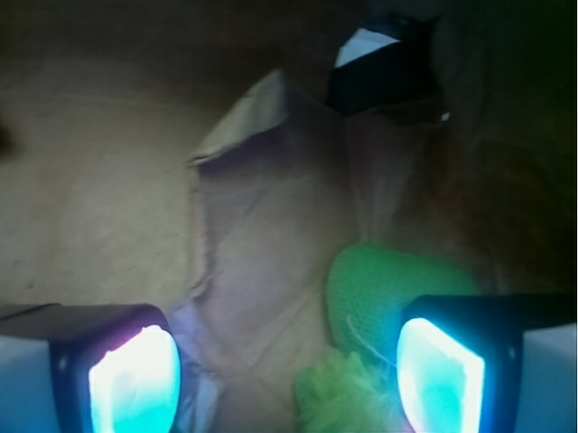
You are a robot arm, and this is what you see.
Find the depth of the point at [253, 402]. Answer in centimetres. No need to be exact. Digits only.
7
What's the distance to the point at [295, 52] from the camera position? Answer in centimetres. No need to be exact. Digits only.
10
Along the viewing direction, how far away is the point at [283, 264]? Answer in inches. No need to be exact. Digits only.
3
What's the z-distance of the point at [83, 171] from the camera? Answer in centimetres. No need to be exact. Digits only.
8
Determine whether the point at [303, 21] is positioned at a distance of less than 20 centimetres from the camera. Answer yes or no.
Yes
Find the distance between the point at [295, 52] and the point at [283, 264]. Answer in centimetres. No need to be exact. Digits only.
7
